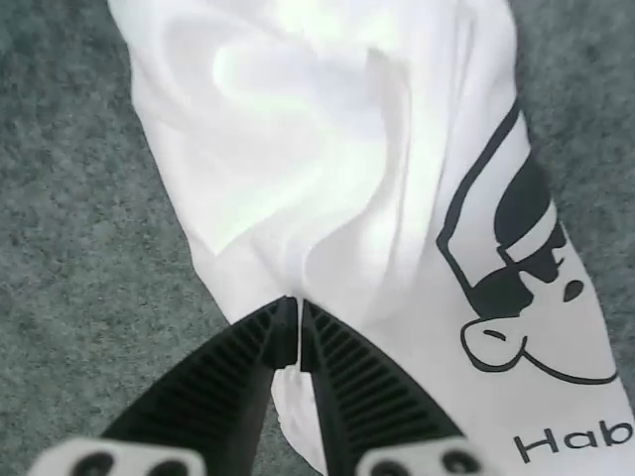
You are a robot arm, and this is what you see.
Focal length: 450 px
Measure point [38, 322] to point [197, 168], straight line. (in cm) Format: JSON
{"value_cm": 9.7}
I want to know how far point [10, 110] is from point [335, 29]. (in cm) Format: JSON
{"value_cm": 11.0}
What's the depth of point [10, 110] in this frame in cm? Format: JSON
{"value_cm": 14.8}
